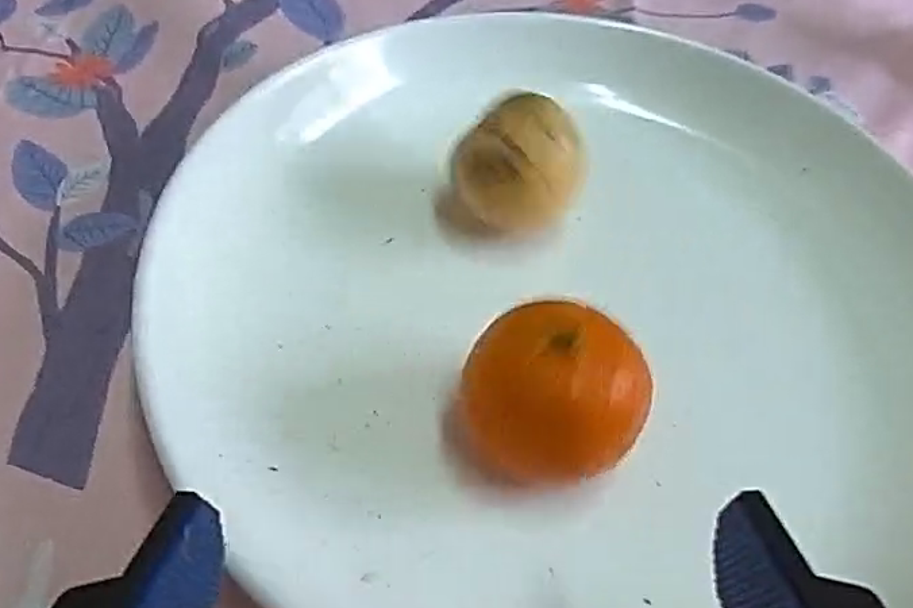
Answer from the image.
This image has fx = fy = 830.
Input: Would the gripper need to open wider for the white plate at [819, 323] than for the orange at [557, 389]?
Output: yes
Input: Which should you avoid if you want the smaller object, the orange at [557, 389] or the white plate at [819, 323]?
Output: the white plate
Input: After a quarter turn to the right, which edge would the white plate at [819, 323] be closer to, the bottom or top?
Output: bottom
